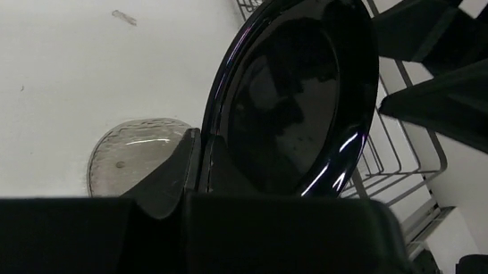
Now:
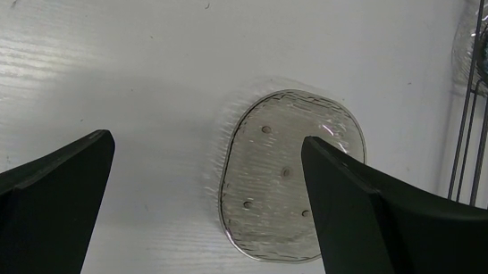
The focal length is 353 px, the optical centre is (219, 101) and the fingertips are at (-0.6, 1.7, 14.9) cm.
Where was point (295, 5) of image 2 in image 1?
[100, 61]
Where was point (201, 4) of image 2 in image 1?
[15, 88]
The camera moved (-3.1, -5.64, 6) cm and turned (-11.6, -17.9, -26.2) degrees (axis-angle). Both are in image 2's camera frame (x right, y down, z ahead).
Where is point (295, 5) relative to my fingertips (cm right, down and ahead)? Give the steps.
In image 1: (100, 61)
Lens distortion: small
Corrected for the turn = (100, 61) rotated by (11.6, 17.9, 26.2) degrees = (254, -34)
Shift in x = 254 - 295 = -41 px
Pixels from centre = 254 - 219 = 35 px
Depth = (focal length * move right - pixels from centre * move ahead) / shift = (353 * (-3.1) - 35 * 6) / (-41) = (-1094.3 - 210) / (-41) = -1304.3 / (-41) = 31.8 cm
Right of the camera = (x - centre x) * depth / focal length = (295 - 219) * 31.8 / 353 = 6.8 cm
Down from the camera = (y - centre y) * depth / focal length = (5 - 101) * 31.8 / 353 = -8.6 cm
Offset = (right, down, depth) - fingertips = (6.8, -8.6, 31.8) - (-0.6, 1.7, 14.9) = (7.4, -10.3, 16.9) cm
Is that point where the fingertips would close? no
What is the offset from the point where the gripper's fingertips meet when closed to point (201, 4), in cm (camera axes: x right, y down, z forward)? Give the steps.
In image 1: (15, 88)
Lens distortion: small
Corrected for the turn = (15, 88) rotated by (11.6, 17.9, 26.2) degrees = (174, -38)
Shift in y = -38 - 4 = -42 px
Pixels from centre = -38 - 101 = -139 px
Depth = (focal length * move down - pixels from centre * move ahead) / shift = (353 * (-5.64) - (-139) * 6) / (-42) = (-1990.92 - (-834)) / (-42) = -1156.92 / (-42) = 27.5 cm
Right of the camera = (x - centre x) * depth / focal length = (201 - 219) * 27.5 / 353 = -1.4 cm
Down from the camera = (y - centre y) * depth / focal length = (4 - 101) * 27.5 / 353 = -7.6 cm
Offset = (right, down, depth) - fingertips = (-1.4, -7.6, 27.5) - (-0.6, 1.7, 14.9) = (-0.8, -9.3, 12.6) cm
Is that point where the fingertips would close? no
